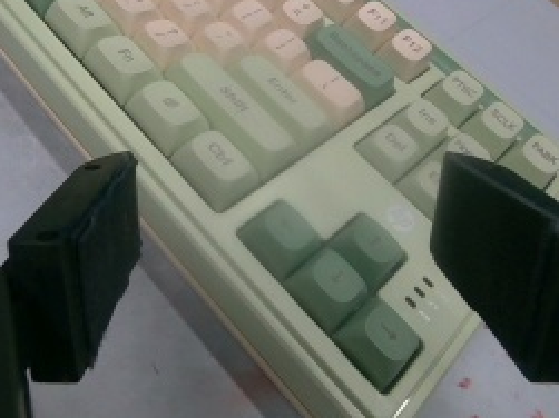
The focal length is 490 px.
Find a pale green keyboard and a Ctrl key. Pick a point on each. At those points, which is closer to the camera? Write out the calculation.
Pale green keyboard: at (214, 56), depth ~ 17.1 cm
Ctrl key: at (208, 161), depth ~ 14.2 cm
Compare the depths: 14.2 < 17.1
Closer to the camera: Ctrl key
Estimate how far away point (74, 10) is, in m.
0.162
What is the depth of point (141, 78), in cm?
15.4
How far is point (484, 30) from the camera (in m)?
0.311
